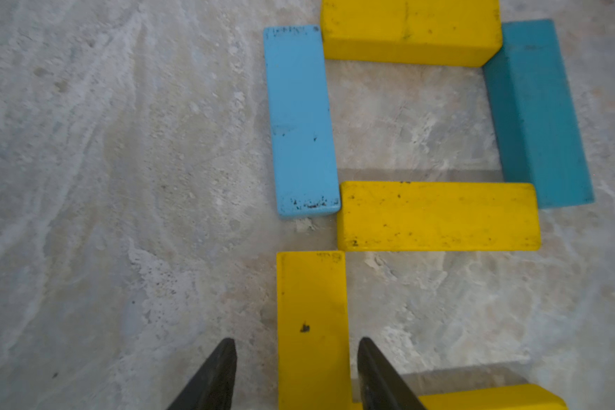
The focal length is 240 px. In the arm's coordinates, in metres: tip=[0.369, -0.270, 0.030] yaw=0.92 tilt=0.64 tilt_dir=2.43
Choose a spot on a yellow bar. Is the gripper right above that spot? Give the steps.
Yellow bar: pixel (311, 309)
Where the gripper would land: (297, 344)
Offset right in the image ≈ 0.005 m
Offset up in the image ≈ 0.013 m
Image right, in the arm's axes = (cos(yaw), sin(yaw)) = (cos(0.92), sin(0.92)) = (0.606, 0.796)
Image up, in the arm's axes = (-sin(yaw), cos(yaw)) = (-0.796, 0.606)
Move = offset right · image right + offset up · image up = 0.005 · (0.606, 0.796) + 0.013 · (-0.796, 0.606) = (-0.007, 0.012) m
Goal = tip + move = (0.369, -0.270) + (-0.007, 0.012) = (0.362, -0.258) m
Length of the move = √((-0.007)² + 0.012²) = 0.014 m
Lined up (within 0.02 m)? 0.014 < 0.02, so yes
